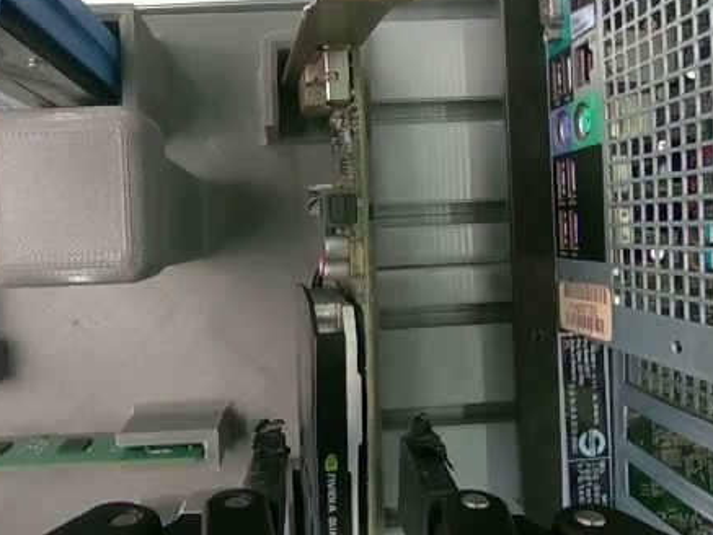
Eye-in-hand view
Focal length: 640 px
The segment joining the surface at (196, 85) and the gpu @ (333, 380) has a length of 13.1 centimetres.
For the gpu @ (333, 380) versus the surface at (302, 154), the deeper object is the surface at (302, 154).
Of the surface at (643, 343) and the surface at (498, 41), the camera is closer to the surface at (643, 343).
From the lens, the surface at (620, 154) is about 19.1 centimetres away.
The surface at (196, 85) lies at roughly 23.7 centimetres from the camera.
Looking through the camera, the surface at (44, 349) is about 23.6 centimetres away.
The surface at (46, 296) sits 23.4 centimetres from the camera.
